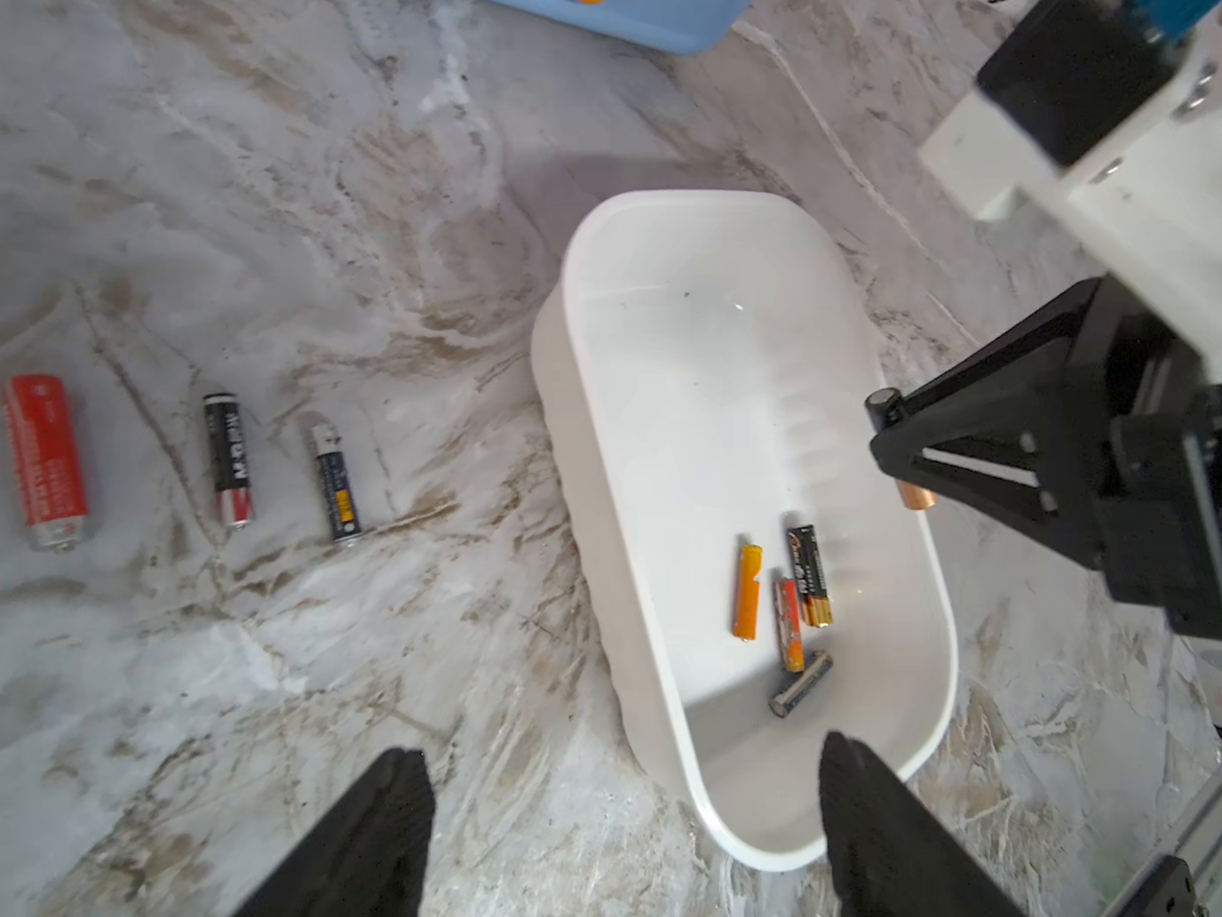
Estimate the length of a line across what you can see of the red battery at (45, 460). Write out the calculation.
Actual size ≈ 4.9 cm
Opposite edges: (30, 375), (62, 549)
Size in pixels = √((62 - 30)² + (549 - 375)²) = 177 px
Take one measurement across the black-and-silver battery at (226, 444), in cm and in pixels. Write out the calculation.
Actual size ≈ 4.2 cm
Opposite edges: (220, 394), (238, 527)
Size in pixels = √((238 - 220)² + (527 - 394)²) = 134 px
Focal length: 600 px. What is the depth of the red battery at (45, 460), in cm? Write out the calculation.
Depth = focal length × actual size / size in pixels = 600 × 4.9 / 177 = 16.6 cm
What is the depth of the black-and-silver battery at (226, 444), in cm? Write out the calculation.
Depth = focal length × actual size / size in pixels = 600 × 4.2 / 134 = 18.8 cm
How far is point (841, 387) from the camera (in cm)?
30.2
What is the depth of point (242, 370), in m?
0.212
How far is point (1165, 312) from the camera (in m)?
0.138
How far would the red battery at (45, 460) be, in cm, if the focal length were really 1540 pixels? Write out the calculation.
Depth = focal length × actual size / size in pixels = 1540 × 4.9 / 177 = 42.6 cm
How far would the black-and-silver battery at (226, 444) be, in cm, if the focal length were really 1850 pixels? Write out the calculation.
Depth = focal length × actual size / size in pixels = 1850 × 4.2 / 134 = 58.0 cm
